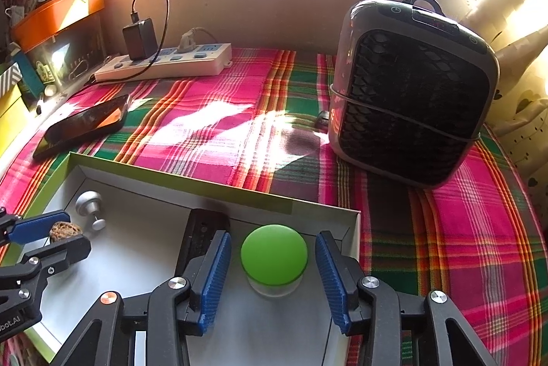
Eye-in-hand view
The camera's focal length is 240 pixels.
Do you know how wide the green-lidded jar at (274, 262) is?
Roughly 1.3in.
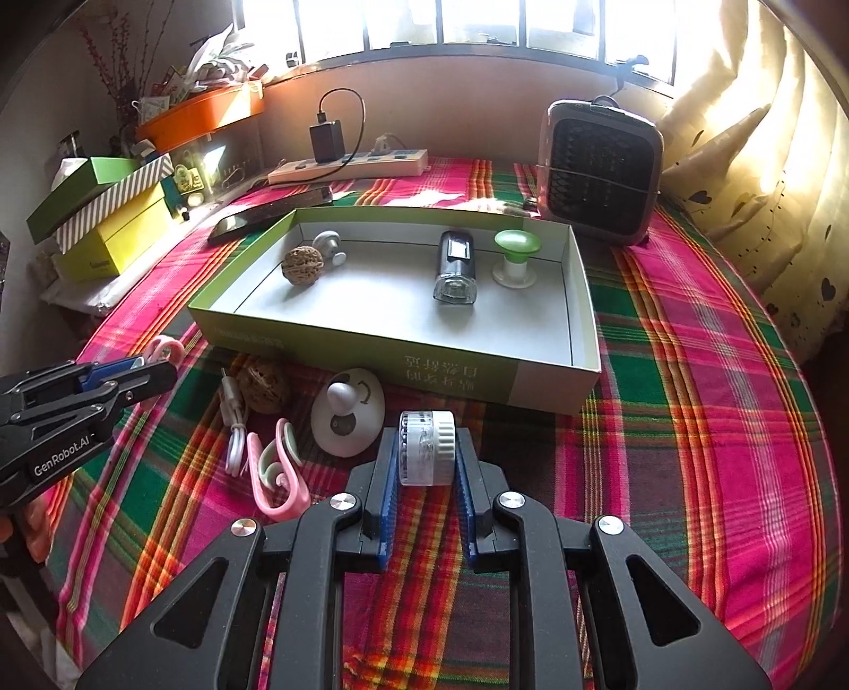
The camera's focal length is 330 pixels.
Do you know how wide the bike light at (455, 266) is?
Roughly 0.9in.
